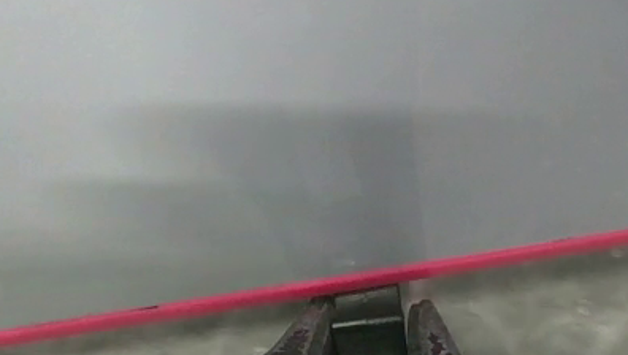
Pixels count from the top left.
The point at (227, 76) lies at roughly 15 centimetres from the camera.
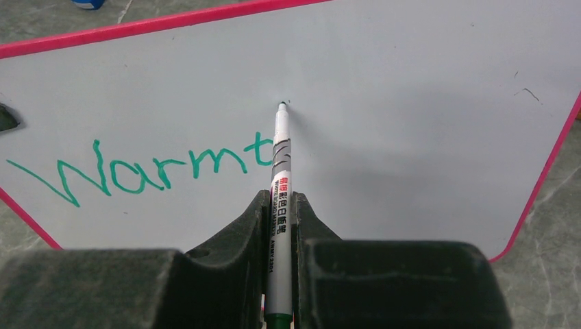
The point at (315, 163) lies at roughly 22 centimetres from the camera.
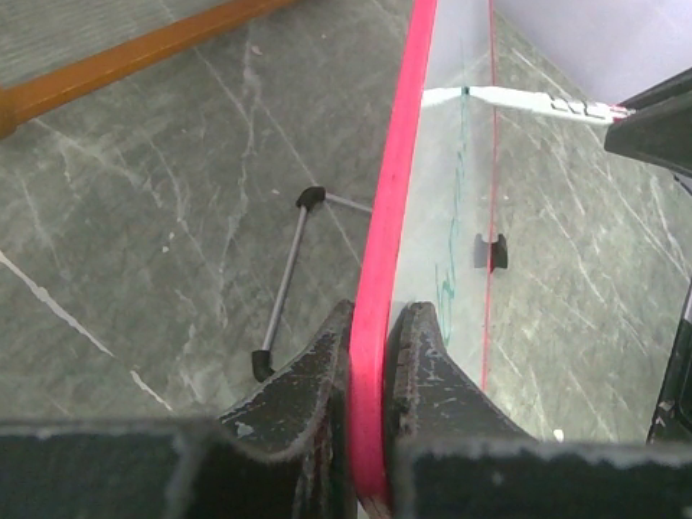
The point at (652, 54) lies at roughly 71 centimetres from the camera.
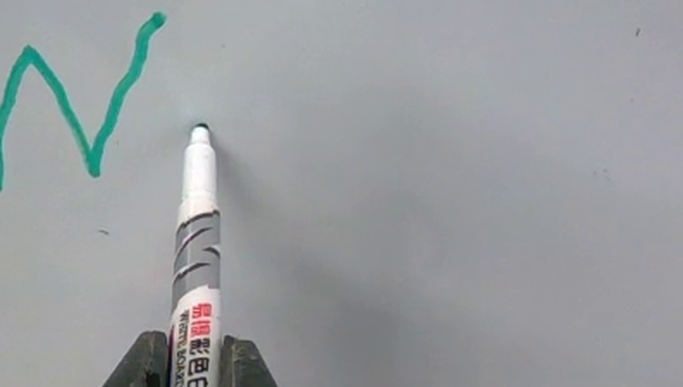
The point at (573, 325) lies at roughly 29 centimetres from the camera.
